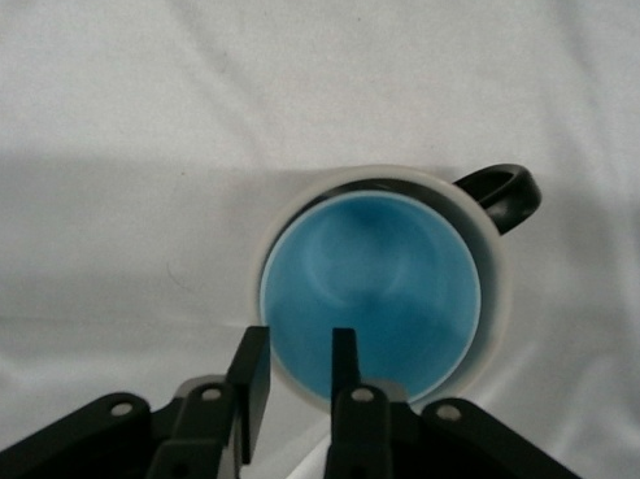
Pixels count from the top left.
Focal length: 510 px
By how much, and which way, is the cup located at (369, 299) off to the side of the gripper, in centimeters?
Right by 2.7 centimeters.
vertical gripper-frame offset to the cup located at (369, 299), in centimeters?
Up by 0.3 centimeters.
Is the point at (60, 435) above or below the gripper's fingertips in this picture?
Below.
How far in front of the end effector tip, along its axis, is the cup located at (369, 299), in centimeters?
About 6.4 centimeters.
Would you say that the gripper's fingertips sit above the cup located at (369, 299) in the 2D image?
No.
